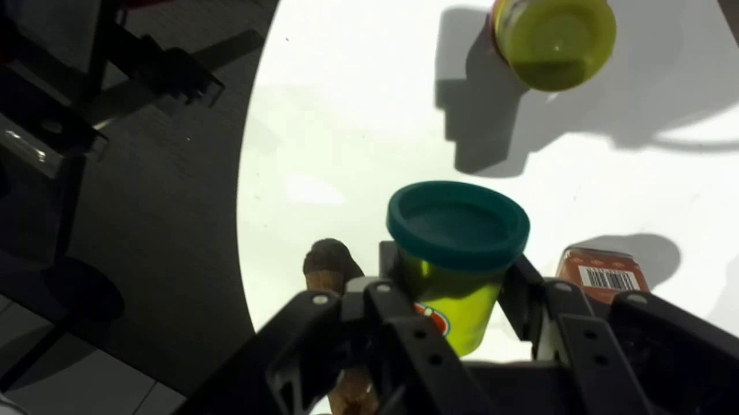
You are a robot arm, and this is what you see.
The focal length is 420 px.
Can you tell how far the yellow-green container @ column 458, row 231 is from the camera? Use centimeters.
about 15.8 cm
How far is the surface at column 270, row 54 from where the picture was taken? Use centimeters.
about 24.8 cm
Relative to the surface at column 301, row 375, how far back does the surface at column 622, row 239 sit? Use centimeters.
about 15.9 cm
